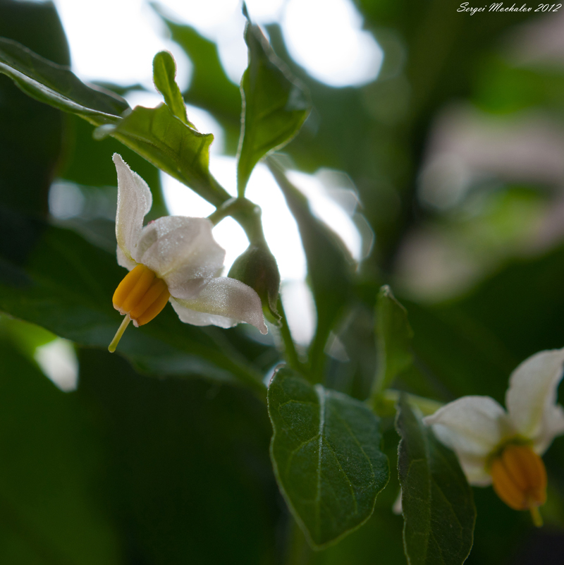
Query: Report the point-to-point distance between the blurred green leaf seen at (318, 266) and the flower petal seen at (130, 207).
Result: 1.0 inches
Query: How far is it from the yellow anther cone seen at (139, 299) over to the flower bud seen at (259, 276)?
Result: 0.4 inches
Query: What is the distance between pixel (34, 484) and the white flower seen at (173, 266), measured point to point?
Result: 1.8 inches
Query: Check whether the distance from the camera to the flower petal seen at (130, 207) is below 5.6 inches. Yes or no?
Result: yes
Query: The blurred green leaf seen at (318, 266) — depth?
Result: 3.2 inches
